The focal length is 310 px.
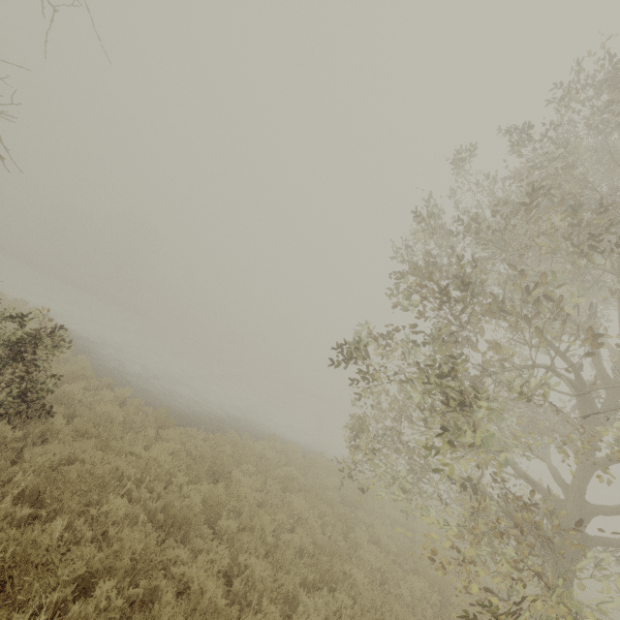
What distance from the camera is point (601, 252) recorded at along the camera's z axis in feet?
16.0

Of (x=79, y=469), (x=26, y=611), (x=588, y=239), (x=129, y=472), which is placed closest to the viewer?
(x=26, y=611)

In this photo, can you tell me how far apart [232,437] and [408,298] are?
9592 millimetres

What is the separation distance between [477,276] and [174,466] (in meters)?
8.24

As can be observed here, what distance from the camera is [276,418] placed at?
22578 mm

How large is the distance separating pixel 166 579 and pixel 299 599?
241 cm

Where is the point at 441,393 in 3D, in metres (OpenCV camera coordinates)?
(2.28, 1.45, 5.38)

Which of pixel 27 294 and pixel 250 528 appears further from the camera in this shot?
pixel 27 294

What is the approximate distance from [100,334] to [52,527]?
2050 cm

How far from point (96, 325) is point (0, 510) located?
2383cm

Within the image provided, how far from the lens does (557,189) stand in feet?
20.2

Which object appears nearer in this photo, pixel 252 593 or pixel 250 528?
pixel 252 593

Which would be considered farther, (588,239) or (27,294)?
(27,294)

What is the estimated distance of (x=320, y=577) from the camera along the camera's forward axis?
20.4ft

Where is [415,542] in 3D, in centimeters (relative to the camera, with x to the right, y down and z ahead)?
(361, 796, 1064)

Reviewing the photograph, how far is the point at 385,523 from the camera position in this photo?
10.9 meters

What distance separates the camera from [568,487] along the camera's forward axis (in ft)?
24.3

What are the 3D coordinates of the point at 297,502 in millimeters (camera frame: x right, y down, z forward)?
(-334, 5307, 8555)

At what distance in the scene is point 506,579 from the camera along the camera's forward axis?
4395mm

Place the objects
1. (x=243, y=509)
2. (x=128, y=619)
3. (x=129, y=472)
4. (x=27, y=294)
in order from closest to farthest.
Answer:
1. (x=128, y=619)
2. (x=129, y=472)
3. (x=243, y=509)
4. (x=27, y=294)

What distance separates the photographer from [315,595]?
18.0 feet
